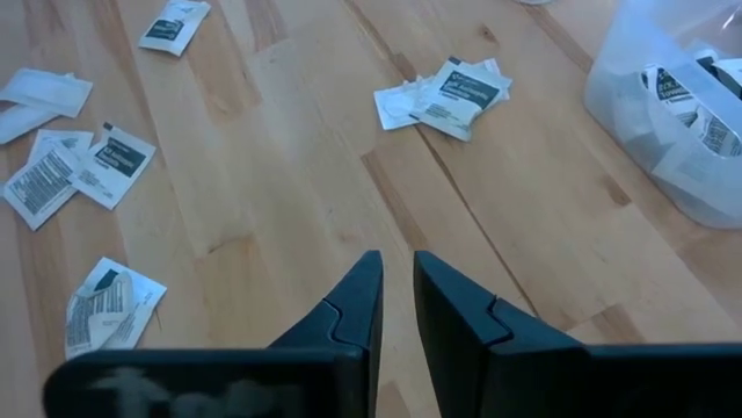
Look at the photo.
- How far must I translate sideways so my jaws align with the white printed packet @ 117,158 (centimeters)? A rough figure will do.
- Left by 20 centimeters.
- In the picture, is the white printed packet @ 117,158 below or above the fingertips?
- Above.
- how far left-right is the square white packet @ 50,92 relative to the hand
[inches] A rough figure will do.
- Left by 11 inches.
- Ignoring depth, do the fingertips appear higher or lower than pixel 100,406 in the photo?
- Higher.
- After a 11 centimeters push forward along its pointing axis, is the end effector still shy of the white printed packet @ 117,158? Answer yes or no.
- Yes.
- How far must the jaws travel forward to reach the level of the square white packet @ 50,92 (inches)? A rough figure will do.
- 9 inches.
